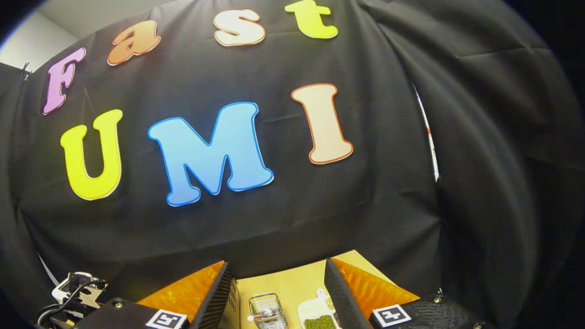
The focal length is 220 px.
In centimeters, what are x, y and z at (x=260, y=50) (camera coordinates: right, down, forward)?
(-10.3, -46.2, 64.5)

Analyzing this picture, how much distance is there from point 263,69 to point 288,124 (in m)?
0.236

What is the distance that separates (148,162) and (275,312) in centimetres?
61.5

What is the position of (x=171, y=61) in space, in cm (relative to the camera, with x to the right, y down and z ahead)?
(-40.1, -41.1, 55.6)

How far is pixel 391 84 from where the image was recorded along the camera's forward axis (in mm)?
716

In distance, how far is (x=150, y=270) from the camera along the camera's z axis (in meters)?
0.536

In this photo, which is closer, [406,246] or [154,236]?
[154,236]

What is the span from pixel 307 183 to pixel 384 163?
306mm

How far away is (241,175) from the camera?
643 millimetres

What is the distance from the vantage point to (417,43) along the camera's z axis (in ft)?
2.009

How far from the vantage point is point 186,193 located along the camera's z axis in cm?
59.6

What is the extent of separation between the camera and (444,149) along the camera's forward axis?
0.633m

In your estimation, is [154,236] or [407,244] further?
[407,244]

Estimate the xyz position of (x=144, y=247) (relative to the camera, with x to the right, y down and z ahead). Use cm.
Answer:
(-50.0, 32.0, 54.0)

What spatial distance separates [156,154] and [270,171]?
14.67 inches

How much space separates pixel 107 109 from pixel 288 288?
0.896 metres

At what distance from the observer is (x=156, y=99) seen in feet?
1.812

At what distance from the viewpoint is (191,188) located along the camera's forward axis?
60.0 cm

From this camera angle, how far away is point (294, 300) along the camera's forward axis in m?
0.478

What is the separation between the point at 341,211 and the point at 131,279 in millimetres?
843
